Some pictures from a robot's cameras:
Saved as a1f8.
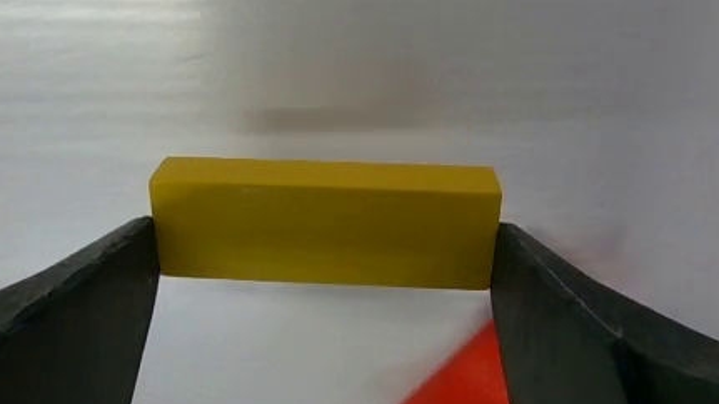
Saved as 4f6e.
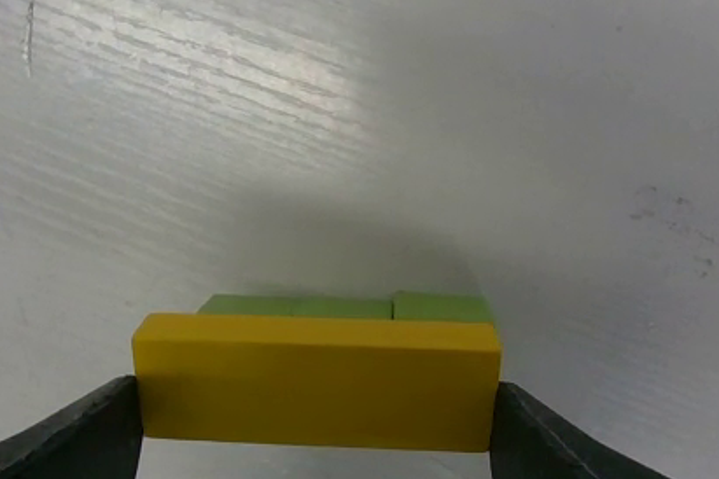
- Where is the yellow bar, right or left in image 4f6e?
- Left
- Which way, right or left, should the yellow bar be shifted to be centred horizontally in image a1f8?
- Right
